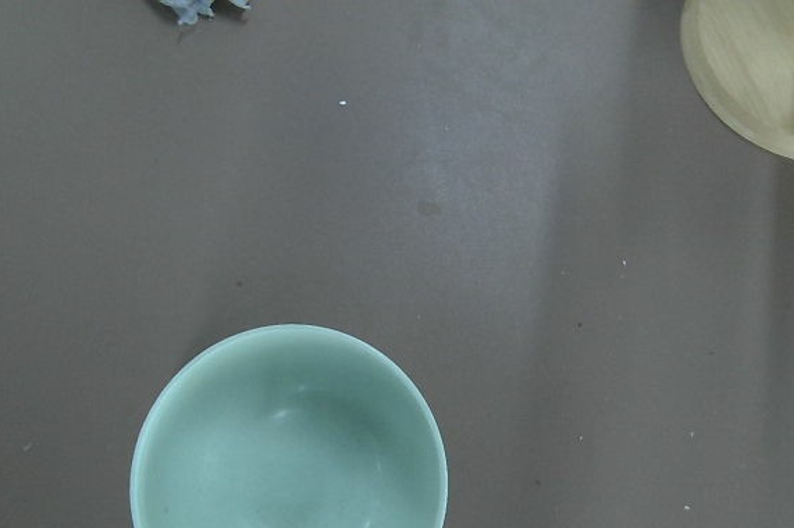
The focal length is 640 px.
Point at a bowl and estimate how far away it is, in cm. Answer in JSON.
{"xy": [288, 475], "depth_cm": 32.3}
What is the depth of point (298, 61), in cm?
37.7
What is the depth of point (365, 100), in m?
0.372
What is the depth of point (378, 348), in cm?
34.2
